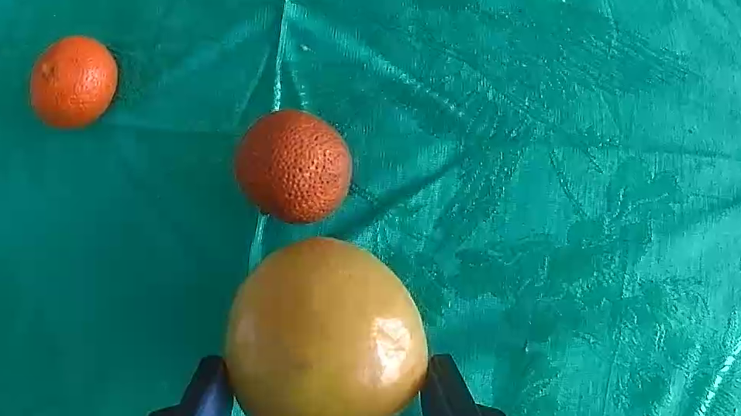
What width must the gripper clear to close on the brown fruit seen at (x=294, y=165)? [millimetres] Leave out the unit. 30
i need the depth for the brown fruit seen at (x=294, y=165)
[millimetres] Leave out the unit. 114
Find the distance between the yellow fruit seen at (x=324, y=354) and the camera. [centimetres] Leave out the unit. 9.7
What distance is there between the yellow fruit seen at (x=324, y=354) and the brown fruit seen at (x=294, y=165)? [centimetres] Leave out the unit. 4.6
